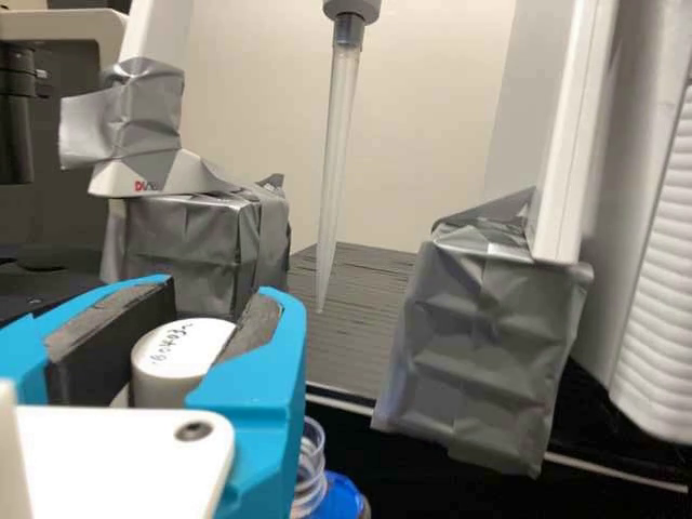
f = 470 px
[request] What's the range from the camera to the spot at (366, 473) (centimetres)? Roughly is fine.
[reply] The camera is separated from the spot at (366, 473) by 32 cm.
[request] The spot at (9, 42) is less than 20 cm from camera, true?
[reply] no
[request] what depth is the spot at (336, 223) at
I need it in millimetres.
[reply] Measured from the camera, the spot at (336, 223) is 270 mm away.
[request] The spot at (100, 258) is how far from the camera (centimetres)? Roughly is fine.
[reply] The distance from the camera to the spot at (100, 258) is 47 cm.
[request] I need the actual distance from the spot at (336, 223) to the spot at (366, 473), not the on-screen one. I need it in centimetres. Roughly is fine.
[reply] The segment joining the spot at (336, 223) and the spot at (366, 473) has a length of 17 cm.
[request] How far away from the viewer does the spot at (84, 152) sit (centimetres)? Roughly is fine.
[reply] In this image, the depth of the spot at (84, 152) is roughly 30 cm.
